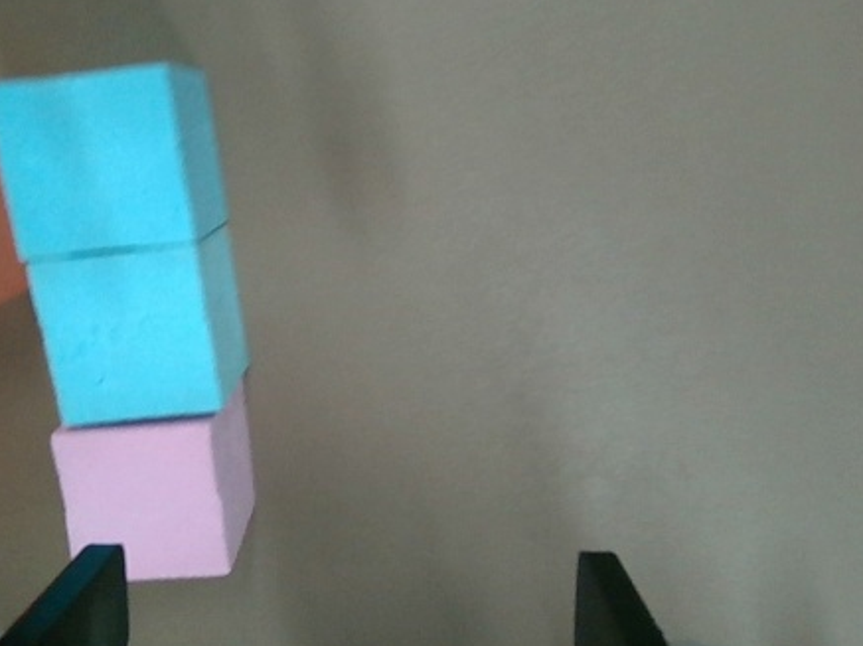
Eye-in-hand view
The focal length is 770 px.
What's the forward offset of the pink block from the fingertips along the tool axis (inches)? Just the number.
4.1
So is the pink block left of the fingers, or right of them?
left
